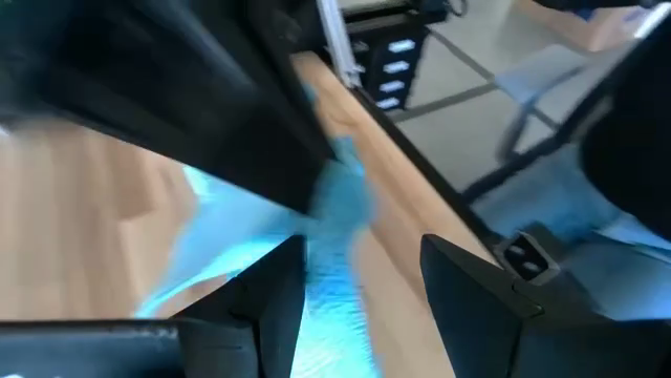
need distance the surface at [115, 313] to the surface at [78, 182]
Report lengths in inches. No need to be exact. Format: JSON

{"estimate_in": 7}

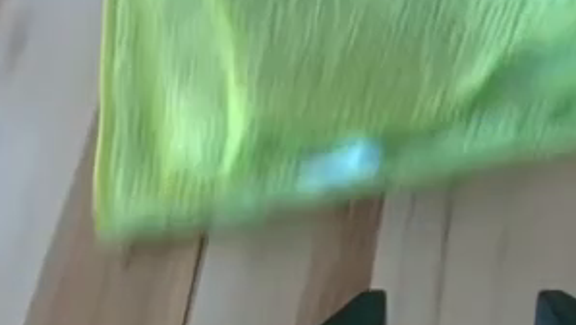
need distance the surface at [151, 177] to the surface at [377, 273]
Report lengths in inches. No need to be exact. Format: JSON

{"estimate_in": 3}

